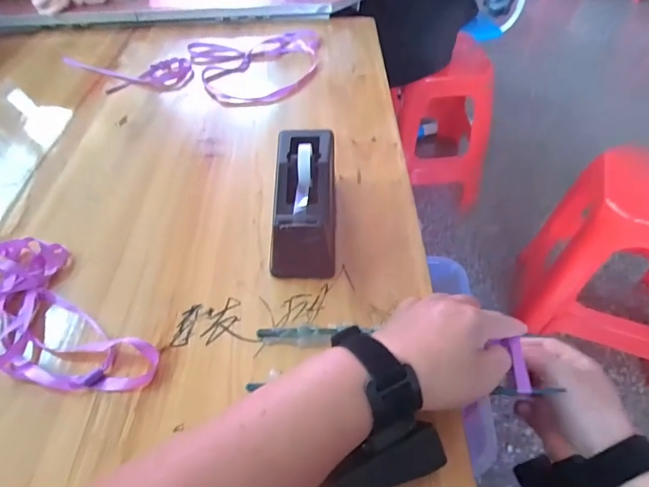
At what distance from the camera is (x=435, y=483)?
274 mm

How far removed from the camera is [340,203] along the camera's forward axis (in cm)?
45.5

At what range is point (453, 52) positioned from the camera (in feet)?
4.080

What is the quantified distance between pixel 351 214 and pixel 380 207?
1.30 inches

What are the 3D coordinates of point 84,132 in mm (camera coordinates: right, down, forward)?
(-325, -151, 563)

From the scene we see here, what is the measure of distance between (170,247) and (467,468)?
33.0 cm

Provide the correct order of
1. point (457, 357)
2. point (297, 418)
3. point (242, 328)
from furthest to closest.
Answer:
point (242, 328) → point (457, 357) → point (297, 418)

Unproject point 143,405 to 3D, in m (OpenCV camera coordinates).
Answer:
(-0.137, 0.123, 0.315)

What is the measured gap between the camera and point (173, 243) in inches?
16.93

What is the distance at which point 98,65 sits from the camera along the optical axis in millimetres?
706

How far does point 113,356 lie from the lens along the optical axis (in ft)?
1.110

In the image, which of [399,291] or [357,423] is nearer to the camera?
[357,423]

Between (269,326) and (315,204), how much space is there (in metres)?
0.116

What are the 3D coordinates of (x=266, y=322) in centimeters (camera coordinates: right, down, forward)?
(-5.0, 6.8, 35.8)

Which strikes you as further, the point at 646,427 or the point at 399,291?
the point at 646,427

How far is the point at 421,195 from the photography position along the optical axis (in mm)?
1502

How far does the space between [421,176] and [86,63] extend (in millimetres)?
1149

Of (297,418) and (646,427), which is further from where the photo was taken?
(646,427)

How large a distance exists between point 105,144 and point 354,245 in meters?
0.370

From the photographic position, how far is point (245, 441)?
227 millimetres

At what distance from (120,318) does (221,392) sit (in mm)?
122

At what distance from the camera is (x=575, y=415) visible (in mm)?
310

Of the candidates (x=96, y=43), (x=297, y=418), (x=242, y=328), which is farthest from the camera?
(x=96, y=43)
